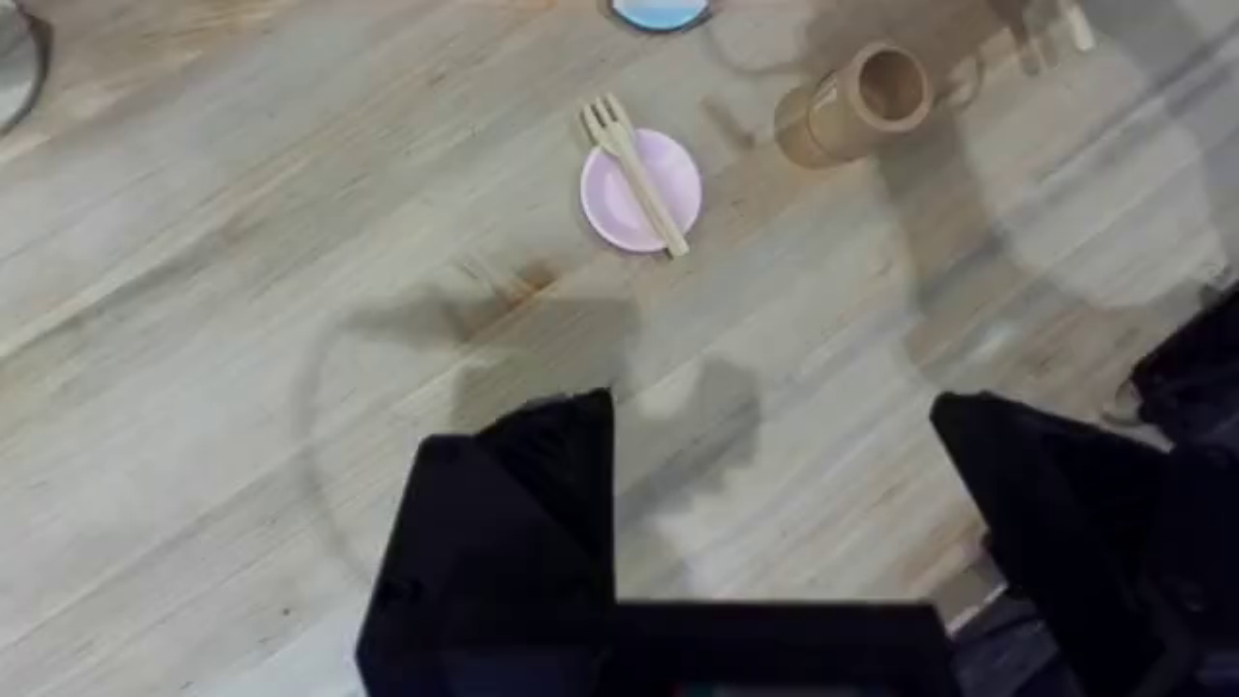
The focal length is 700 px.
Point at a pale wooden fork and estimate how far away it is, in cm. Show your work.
Location: (608, 124)
Edges: (595, 99), (674, 257)
Span in the image = √((674 − 595)² + (257 − 99)²) = 177 px
Real span ≈ 11.4 cm
Depth = focal length × real span / span in the image = 700 × 11.4 / 177 = 45.1 cm
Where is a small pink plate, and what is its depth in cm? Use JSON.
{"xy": [612, 210], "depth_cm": 45.5}
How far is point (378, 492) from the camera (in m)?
0.433
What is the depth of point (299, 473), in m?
0.425
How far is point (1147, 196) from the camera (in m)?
0.529
